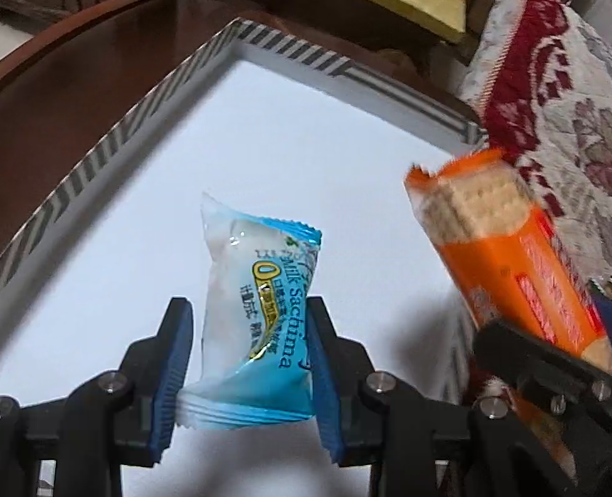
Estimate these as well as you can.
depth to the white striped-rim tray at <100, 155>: 178 millimeters
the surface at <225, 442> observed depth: 161 millimeters
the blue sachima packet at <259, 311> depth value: 109 millimeters
